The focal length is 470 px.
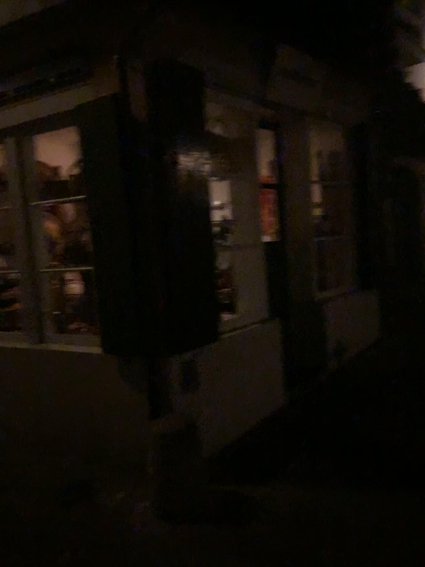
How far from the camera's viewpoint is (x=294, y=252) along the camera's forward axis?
4.51 meters

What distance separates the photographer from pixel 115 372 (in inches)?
123

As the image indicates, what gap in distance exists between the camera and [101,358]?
3166mm

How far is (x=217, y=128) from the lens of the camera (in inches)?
152

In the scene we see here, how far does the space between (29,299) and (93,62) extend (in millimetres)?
1733

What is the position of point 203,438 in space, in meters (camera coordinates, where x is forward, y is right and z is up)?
(3.11, -0.05, -1.06)

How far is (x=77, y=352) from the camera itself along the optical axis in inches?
126

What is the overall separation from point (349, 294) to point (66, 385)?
2.87 m

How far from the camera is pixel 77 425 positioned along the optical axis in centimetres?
315

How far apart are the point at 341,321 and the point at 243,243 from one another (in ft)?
4.28

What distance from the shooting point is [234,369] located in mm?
3635

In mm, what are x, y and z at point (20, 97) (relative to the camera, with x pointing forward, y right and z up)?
(3109, -1261, 1182)

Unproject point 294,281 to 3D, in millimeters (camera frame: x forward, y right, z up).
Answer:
(4523, 793, -38)

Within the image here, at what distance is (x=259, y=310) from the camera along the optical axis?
13.6 feet

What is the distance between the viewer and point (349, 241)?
4.86 metres
